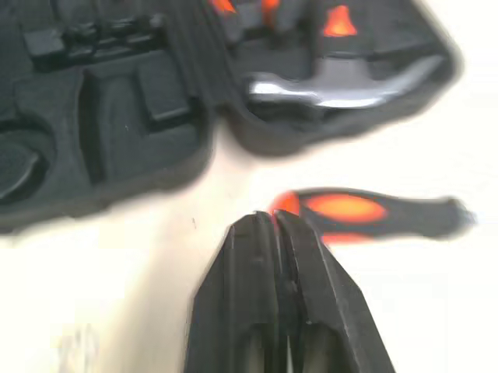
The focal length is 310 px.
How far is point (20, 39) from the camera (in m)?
0.175
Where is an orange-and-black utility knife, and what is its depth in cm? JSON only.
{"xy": [345, 215], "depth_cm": 13.9}
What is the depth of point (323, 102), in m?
0.152
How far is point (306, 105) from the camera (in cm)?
15.4
